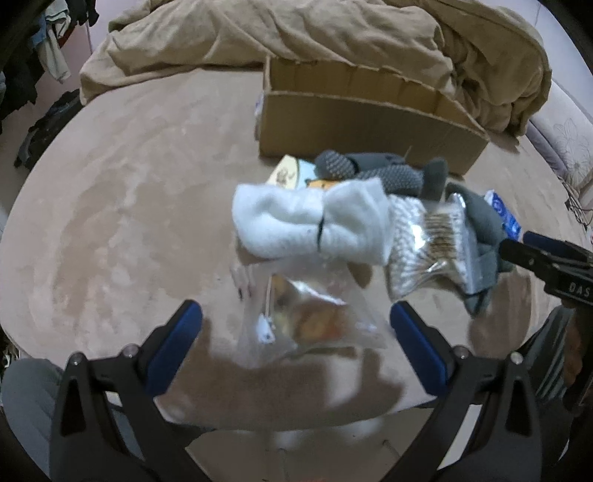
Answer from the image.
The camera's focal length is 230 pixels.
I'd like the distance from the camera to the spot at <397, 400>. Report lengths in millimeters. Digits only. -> 120
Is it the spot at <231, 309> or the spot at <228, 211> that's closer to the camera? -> spot at <231, 309>
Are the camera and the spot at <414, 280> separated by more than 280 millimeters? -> No
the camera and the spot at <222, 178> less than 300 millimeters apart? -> Yes
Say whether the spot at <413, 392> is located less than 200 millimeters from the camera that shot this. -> Yes
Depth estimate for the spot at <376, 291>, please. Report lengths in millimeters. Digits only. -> 151
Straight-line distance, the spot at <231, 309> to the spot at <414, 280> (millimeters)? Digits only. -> 124
